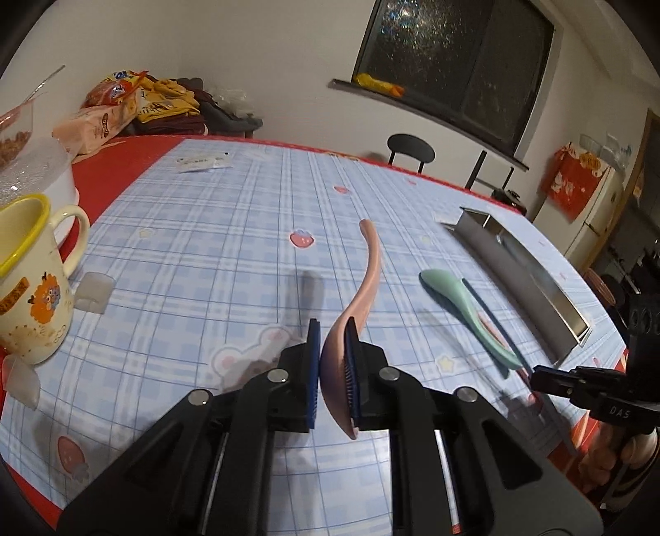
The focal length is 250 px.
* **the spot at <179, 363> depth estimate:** 12.9cm
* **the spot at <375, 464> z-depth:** 11.1cm
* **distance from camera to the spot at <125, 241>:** 18.6cm
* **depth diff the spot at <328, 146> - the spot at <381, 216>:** 87.9cm
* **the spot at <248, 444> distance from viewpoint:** 4.9cm
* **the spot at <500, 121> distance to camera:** 132.6cm
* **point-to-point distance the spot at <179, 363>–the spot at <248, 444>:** 10.9cm
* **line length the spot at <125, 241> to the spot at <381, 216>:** 31.8cm
